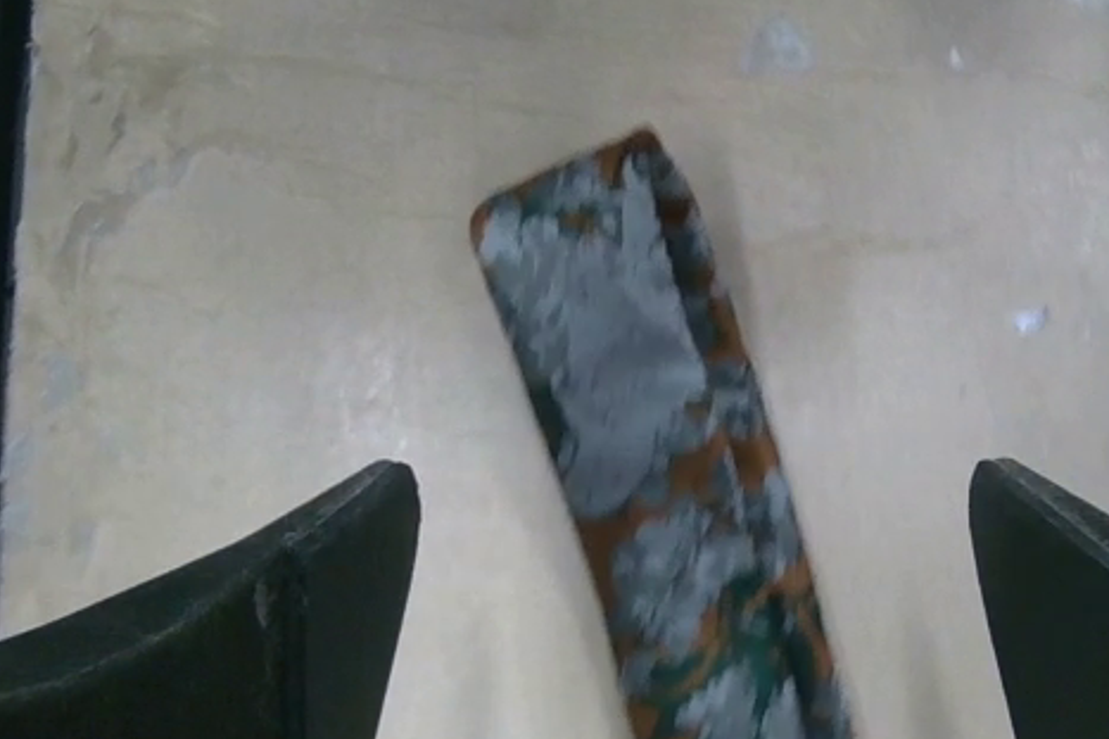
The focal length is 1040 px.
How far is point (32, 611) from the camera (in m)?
0.216
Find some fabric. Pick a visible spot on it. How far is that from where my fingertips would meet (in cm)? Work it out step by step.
Where the fingertips would meet: pixel (691, 479), depth: about 15.0 cm
Fabric: pixel (590, 238), depth: about 18.5 cm
Ahead = object depth - fingertip depth = 18.5 - 15.0 = 3.5 cm
Right of the fingertips: about -1.9 cm
Down from the fingertips: about -3.9 cm
Distance = sqrt(ahead^2 + right^2 + down^2) = sqrt(3.5^2 + (-1.9)^2 + (-3.9)^2) = 5.6 cm
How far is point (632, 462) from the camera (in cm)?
19.1
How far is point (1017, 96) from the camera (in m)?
0.235
